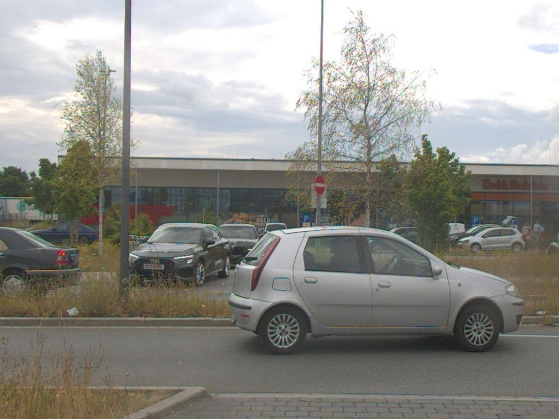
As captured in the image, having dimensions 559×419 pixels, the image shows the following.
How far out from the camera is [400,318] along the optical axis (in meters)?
10.5

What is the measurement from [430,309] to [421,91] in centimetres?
1775

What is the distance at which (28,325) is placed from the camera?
12.6 metres

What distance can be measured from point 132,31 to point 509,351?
7.72m

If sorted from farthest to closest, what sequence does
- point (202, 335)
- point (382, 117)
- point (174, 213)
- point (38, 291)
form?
point (174, 213) → point (382, 117) → point (38, 291) → point (202, 335)

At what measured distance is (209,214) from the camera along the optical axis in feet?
238

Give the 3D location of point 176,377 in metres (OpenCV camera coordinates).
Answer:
(-1.08, 1.68, 9.07)

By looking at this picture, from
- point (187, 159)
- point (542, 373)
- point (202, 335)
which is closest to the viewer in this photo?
point (542, 373)

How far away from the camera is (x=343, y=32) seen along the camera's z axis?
92.1ft

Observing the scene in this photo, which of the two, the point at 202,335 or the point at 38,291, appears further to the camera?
the point at 38,291

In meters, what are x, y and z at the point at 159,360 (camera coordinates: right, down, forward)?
(-1.35, 1.63, 9.80)

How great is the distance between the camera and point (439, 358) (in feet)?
32.8

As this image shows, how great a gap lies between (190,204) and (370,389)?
6465cm

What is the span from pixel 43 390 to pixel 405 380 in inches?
144

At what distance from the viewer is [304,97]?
92.2 ft

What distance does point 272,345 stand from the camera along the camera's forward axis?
10.5m

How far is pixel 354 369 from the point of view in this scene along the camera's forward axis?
9.39m

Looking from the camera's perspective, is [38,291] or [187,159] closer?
[38,291]

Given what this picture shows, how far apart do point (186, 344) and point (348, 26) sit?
19194mm

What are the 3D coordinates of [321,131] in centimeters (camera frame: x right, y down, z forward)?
(137, -241, 2789)

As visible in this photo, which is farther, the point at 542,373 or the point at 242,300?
the point at 242,300

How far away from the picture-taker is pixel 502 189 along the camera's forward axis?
244 feet

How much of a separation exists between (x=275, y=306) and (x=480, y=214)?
5971 centimetres
